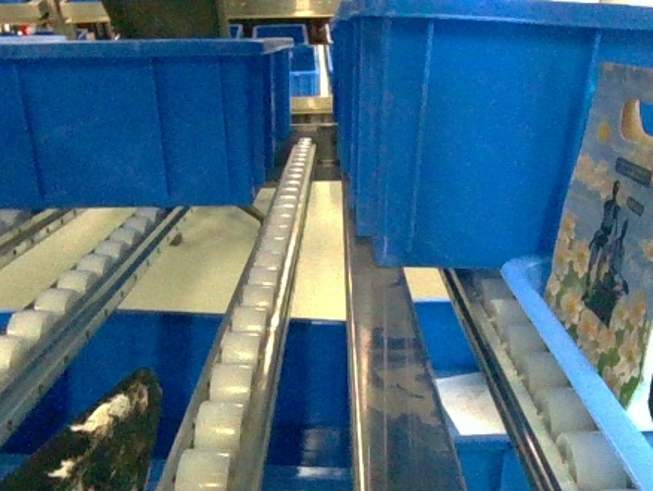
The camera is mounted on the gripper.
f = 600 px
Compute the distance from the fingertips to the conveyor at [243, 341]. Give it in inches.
approximately 11.4 in
